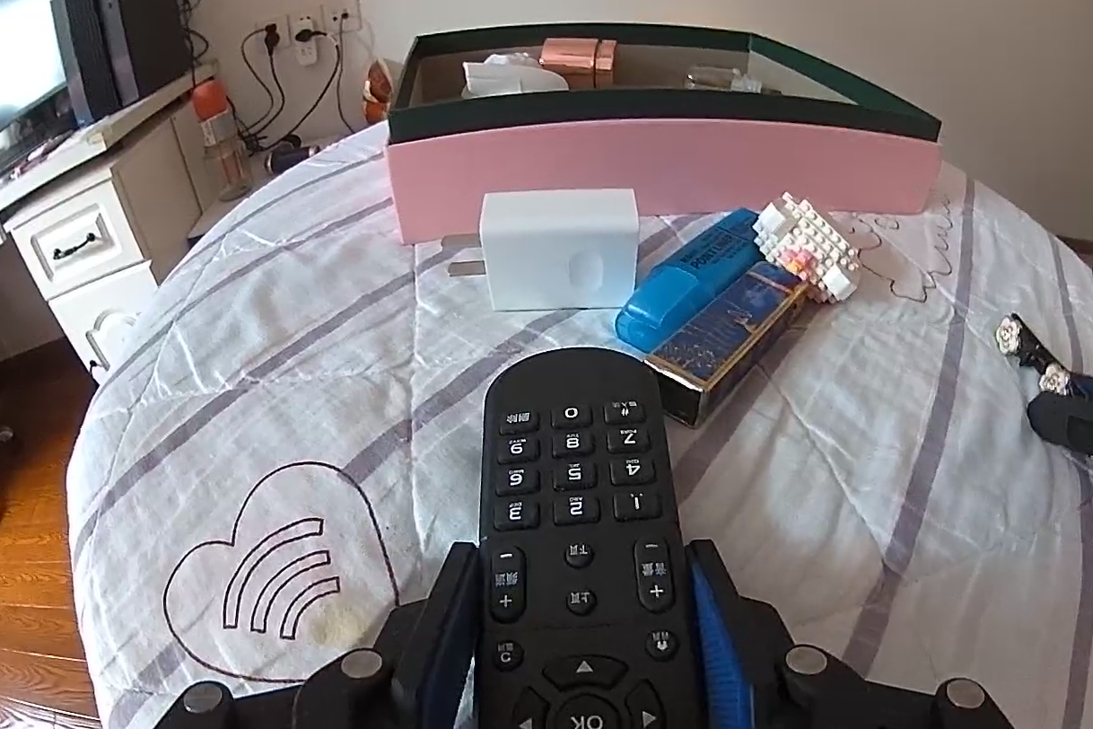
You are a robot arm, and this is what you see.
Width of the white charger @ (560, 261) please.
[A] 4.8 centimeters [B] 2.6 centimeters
A
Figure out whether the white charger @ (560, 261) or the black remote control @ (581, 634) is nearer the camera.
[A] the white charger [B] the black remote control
B
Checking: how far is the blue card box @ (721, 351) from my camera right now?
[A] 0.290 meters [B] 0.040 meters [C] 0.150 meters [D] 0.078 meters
C
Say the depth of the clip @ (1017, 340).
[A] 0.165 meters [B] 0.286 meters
A
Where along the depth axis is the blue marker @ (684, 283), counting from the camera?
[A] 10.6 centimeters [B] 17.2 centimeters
B
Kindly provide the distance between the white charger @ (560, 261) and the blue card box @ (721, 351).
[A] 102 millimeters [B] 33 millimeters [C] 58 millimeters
C
